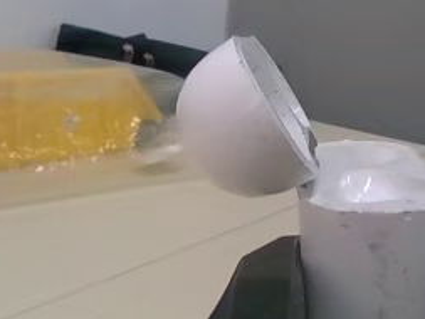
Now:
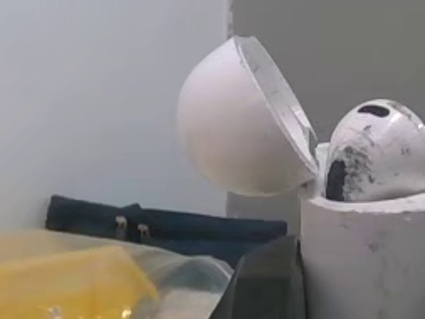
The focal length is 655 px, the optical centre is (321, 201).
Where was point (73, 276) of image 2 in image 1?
[91, 85]
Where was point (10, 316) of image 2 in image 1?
[35, 114]
